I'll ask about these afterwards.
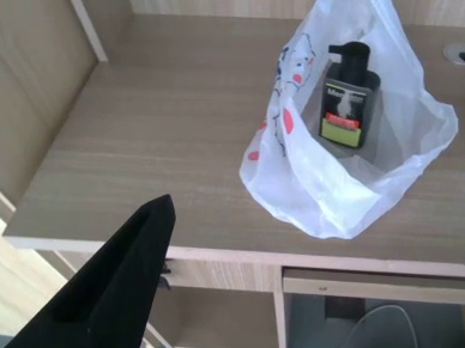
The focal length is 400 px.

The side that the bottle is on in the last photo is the right.
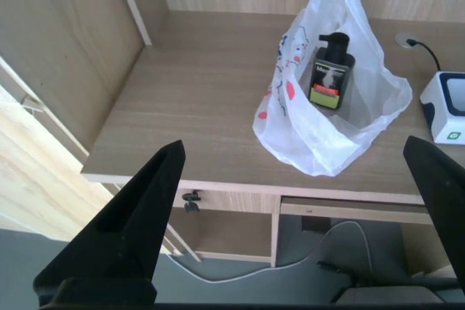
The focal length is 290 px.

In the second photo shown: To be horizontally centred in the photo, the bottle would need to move left.
